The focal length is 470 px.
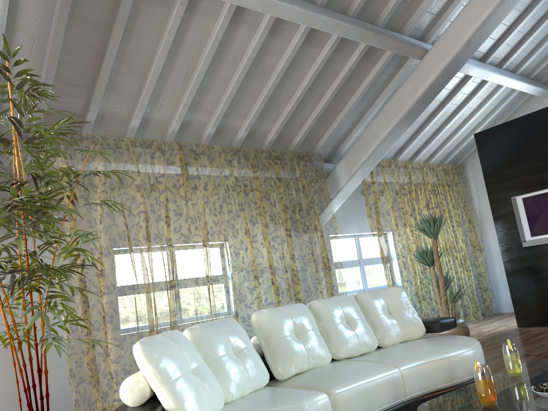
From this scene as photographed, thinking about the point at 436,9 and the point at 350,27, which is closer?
the point at 350,27

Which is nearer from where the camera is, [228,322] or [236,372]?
[236,372]

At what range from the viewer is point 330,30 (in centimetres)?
444

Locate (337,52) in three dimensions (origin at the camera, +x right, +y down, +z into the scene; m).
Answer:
(0.68, -1.64, 5.08)

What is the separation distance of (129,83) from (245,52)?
114 centimetres

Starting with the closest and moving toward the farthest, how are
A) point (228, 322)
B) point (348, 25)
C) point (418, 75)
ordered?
point (228, 322), point (348, 25), point (418, 75)

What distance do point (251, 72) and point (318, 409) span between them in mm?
3459

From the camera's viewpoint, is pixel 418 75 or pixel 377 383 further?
pixel 418 75

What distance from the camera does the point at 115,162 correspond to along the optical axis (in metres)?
9.38

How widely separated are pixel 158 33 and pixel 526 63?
527 centimetres

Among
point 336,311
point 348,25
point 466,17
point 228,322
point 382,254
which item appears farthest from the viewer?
point 382,254

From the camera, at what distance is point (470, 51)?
5035 millimetres

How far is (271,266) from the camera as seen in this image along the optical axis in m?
13.7

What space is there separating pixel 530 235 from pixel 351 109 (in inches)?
107

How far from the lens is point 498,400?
6.69 ft

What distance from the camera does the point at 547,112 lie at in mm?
5757

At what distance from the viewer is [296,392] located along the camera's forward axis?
2446 millimetres

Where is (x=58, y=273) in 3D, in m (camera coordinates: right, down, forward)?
(-1.33, 0.42, 2.93)

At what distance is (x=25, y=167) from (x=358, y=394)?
2443 mm

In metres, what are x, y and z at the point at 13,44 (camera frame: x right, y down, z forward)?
(-1.99, -1.23, 3.62)

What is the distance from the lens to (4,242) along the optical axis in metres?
4.58

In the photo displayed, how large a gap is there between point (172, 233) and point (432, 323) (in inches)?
289

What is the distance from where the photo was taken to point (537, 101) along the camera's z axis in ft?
24.4
